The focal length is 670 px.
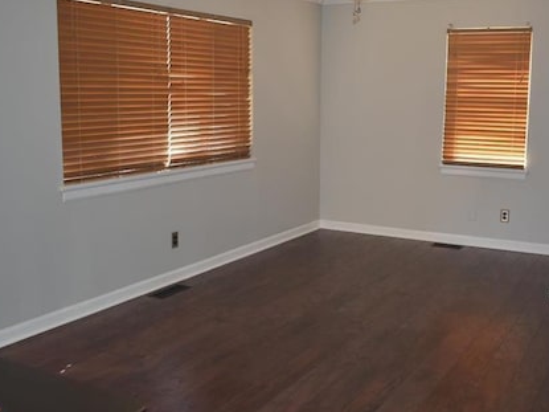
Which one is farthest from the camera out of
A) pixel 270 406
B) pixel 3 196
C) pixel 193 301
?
pixel 193 301

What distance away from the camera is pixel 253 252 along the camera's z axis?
231 inches

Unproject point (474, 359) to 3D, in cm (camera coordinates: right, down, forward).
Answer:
(109, 84, 358)

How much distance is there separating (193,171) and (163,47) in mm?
944

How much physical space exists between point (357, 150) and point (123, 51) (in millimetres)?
2883

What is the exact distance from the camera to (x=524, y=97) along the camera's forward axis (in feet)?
18.8

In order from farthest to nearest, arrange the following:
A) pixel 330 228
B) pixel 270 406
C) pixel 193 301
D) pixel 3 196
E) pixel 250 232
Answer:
1. pixel 330 228
2. pixel 250 232
3. pixel 193 301
4. pixel 3 196
5. pixel 270 406

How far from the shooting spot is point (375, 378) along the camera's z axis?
11.1 feet

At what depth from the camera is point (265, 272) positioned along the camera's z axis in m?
5.30

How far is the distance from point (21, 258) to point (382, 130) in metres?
3.72

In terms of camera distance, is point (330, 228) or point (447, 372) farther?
point (330, 228)

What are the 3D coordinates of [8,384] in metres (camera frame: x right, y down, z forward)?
(-0.58, 0.39, 1.51)

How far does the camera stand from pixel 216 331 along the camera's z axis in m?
4.01

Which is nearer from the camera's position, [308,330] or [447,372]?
[447,372]

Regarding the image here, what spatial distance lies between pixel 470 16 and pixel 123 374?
4313mm

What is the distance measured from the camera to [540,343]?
12.4 ft

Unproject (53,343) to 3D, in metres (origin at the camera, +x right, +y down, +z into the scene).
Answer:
(-1.23, 0.77, 3.85)

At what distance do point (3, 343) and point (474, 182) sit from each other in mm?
4158

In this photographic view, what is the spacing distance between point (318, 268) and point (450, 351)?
6.08ft

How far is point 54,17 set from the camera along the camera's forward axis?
391 cm

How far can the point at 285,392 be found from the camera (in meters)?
3.22

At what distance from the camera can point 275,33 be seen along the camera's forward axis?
19.3ft

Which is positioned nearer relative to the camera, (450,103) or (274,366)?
(274,366)
